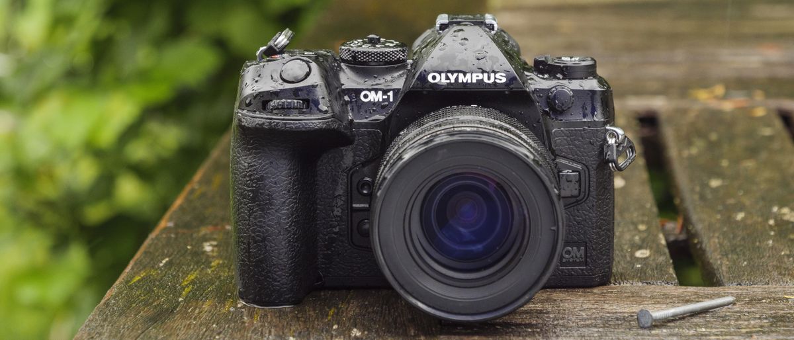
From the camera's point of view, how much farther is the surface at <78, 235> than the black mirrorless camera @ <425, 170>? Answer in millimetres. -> 223 mm
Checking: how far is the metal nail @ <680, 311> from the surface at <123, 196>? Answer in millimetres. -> 312 mm
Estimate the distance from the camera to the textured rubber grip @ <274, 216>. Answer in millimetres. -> 416 mm
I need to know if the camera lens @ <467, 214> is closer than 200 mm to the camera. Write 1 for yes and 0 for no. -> 0
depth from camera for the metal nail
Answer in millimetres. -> 407 mm
